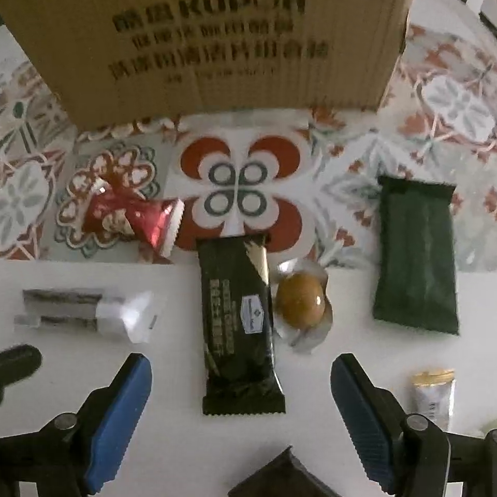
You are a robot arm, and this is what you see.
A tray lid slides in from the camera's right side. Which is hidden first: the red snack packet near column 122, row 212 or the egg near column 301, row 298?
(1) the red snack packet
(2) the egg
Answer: 2
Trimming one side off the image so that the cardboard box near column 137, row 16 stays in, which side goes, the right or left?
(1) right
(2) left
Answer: 1
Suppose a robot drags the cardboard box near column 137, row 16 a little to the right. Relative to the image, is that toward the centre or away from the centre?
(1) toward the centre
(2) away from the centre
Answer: 1
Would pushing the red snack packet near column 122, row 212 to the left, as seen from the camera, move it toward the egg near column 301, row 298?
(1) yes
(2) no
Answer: 2
